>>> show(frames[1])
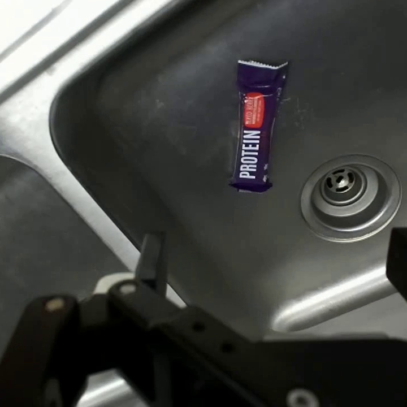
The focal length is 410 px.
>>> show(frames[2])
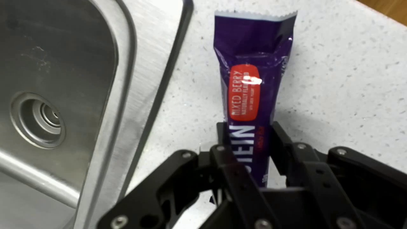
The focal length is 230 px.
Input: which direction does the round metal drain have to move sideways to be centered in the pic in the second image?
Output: right
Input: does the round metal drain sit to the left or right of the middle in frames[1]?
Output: right
